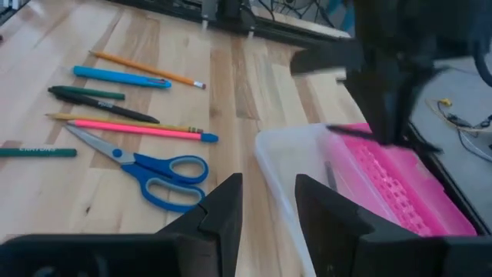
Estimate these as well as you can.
> If the image were mistakenly rotated 180 degrees, which side of centre would the green pen at (55, 151) land on, left or right?
right
> Moving the center of a region of interest from the pink marker at (209, 138) over to the green pen at (55, 151), is the horizontal move to the left or right?
left
